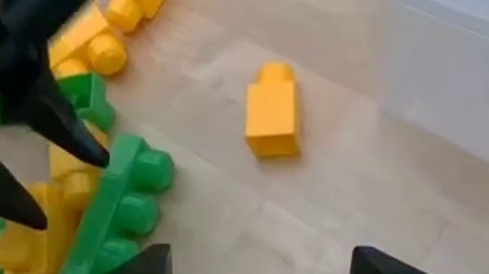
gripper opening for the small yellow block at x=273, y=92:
31 millimeters.
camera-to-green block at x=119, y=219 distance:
315 millimeters.
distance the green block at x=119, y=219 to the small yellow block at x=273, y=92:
128 millimeters.
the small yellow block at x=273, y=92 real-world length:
61 millimeters.
